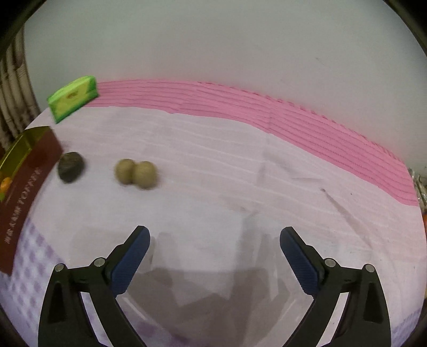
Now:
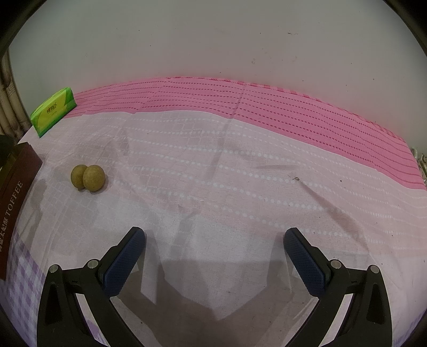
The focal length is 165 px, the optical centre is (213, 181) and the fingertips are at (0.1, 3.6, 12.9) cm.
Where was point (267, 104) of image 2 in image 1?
[293, 122]
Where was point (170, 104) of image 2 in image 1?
[209, 110]
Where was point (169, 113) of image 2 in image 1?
[210, 119]
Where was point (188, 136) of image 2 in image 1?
[234, 145]
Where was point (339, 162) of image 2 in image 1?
[349, 178]
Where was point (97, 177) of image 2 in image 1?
[153, 174]
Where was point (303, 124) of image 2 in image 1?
[322, 143]
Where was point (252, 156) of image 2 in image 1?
[289, 168]
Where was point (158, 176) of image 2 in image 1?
[215, 179]
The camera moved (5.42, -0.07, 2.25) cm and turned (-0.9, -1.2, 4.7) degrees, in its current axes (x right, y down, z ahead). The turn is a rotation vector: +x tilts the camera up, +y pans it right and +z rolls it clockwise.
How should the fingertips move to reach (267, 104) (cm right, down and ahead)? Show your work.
Match in image 1: (293, 122)
Lens distortion: too large to triangulate
Depth ~ 22.3 cm
Right of the camera ~ 8.1 cm
Down from the camera ~ -11.7 cm
Offset = (right, down, depth) - fingertips = (8.1, -11.7, 22.3) - (0.1, 3.6, 12.9) = (8.0, -15.3, 9.4) cm
Between the fingers? no
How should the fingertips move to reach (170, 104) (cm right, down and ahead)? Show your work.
Match in image 1: (209, 110)
Lens distortion: too large to triangulate
Depth ~ 21.7 cm
Right of the camera ~ -6.2 cm
Down from the camera ~ -11.2 cm
Offset = (right, down, depth) - fingertips = (-6.2, -11.2, 21.7) - (0.1, 3.6, 12.9) = (-6.3, -14.8, 8.8) cm
Between the fingers? no
